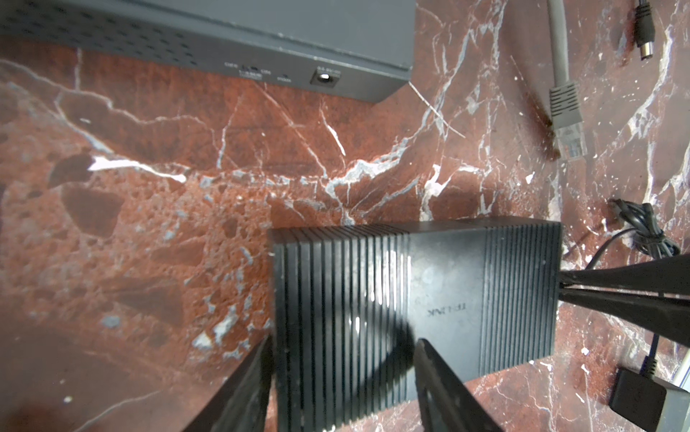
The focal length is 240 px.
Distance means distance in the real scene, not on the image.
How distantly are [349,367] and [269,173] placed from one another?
7.5 cm

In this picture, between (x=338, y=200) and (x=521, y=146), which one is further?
(x=521, y=146)

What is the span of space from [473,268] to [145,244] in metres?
0.127

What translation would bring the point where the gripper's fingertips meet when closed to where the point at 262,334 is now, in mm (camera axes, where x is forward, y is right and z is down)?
(8, -33, -4)

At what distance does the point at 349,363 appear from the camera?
86mm

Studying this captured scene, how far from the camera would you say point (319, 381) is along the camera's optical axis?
8.2 cm

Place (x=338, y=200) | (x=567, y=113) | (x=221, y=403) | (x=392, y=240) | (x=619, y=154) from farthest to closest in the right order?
(x=619, y=154) → (x=567, y=113) → (x=338, y=200) → (x=392, y=240) → (x=221, y=403)

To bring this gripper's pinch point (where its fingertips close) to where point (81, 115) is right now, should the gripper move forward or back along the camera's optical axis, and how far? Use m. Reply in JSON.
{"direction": "back", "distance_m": 0.017}

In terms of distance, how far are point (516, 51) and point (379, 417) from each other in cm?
20.1

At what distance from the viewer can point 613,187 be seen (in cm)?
18.0

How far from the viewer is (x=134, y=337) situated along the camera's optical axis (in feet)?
0.285

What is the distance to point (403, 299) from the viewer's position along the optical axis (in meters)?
0.092

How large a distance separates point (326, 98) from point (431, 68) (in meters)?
0.057

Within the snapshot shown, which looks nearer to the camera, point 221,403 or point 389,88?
point 221,403

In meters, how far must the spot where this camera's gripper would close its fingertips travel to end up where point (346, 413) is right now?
0.017

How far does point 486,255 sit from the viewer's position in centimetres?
10.5

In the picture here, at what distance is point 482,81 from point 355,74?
0.087 metres

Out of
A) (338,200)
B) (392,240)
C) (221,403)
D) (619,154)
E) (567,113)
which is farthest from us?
(619,154)

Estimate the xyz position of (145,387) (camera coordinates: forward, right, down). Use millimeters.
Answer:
(89, -73, 59)

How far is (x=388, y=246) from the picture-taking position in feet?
0.288

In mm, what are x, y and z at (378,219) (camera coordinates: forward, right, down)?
(116, 17, 2)

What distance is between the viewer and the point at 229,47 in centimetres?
7.2

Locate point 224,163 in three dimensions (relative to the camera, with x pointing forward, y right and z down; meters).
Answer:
(0.092, -0.045, -0.018)

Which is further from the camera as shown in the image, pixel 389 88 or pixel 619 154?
pixel 619 154

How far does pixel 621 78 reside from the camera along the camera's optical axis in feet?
0.564

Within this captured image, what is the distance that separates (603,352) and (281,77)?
0.295m

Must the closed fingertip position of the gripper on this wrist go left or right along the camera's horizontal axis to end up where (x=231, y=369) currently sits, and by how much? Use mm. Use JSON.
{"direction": "left", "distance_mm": 45}
